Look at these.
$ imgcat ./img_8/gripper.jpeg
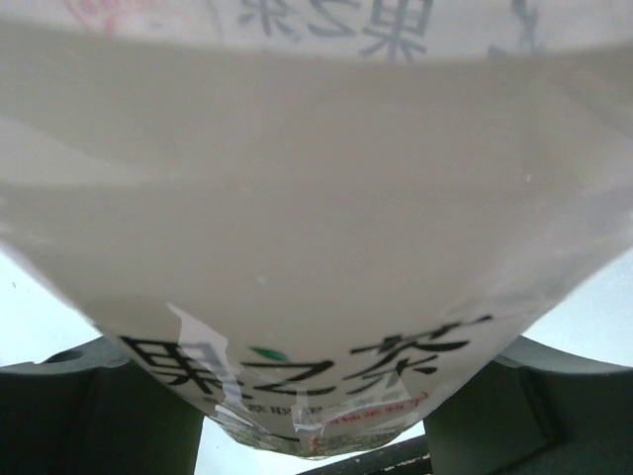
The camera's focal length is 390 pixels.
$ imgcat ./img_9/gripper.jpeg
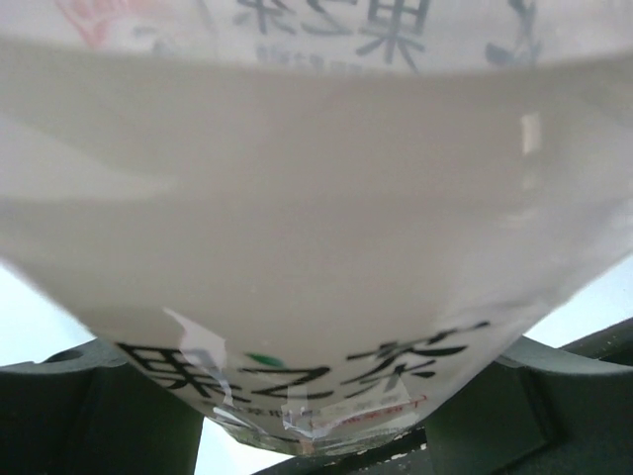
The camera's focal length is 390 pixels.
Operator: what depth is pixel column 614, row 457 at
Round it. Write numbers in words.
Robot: three centimetres
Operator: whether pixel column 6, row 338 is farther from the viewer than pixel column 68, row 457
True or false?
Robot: true
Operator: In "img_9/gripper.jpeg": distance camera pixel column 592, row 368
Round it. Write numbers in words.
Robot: three centimetres
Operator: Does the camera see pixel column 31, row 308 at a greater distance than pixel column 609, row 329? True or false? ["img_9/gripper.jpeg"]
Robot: true
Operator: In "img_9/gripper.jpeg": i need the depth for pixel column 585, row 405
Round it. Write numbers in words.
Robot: three centimetres
